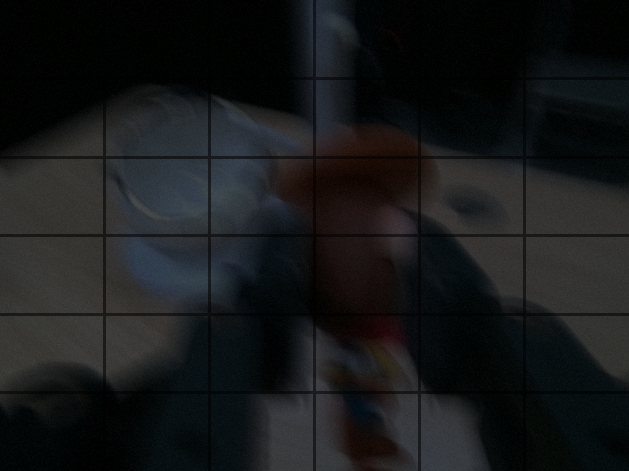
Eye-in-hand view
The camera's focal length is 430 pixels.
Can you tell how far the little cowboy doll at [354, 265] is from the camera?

Somewhere near 9.4 centimetres.

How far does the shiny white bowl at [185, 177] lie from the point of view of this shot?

It's about 39.5 centimetres away.

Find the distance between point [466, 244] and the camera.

Looks like 37.8 centimetres.

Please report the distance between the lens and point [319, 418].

Maybe 26.5 centimetres.

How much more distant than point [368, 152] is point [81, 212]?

Roughly 35.8 centimetres.

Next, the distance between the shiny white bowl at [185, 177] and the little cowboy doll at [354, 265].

33.2 centimetres or so.

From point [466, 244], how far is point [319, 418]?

Straight line: 20.3 centimetres.

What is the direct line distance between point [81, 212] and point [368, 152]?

Somewhere around 44.3 centimetres.

